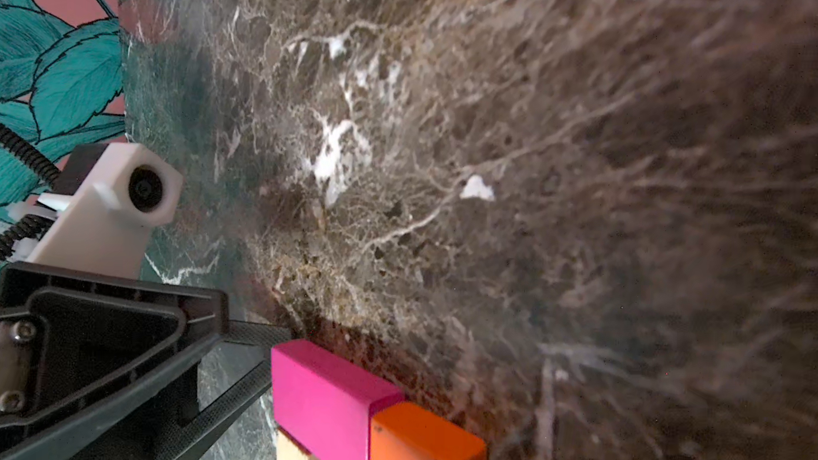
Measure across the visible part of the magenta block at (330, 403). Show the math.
Real span ≈ 3.4 cm
Opposite edges: (306, 451), (351, 363)
Span in the image = √((351 − 306)² + (451 − 363)²) = 99 px
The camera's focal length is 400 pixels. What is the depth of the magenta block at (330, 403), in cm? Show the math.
Distance = focal length × real span / span in the image = 400 × 3.4 / 99 = 13.7 cm
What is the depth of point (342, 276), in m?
0.14
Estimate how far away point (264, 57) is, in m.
0.18
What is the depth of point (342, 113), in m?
0.14
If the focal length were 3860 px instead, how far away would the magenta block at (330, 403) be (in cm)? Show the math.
Distance = focal length × real span / span in the image = 3860 × 3.4 / 99 = 132.6 cm
